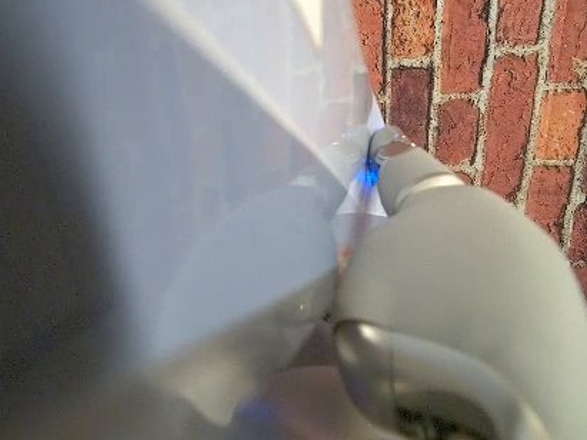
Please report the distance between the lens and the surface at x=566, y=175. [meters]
0.437 meters
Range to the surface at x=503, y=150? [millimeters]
445 millimeters
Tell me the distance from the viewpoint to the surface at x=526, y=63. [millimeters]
412 millimeters
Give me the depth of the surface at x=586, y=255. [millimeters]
458 millimeters
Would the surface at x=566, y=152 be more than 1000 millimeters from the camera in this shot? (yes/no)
no
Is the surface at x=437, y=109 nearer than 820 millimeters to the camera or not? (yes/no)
yes
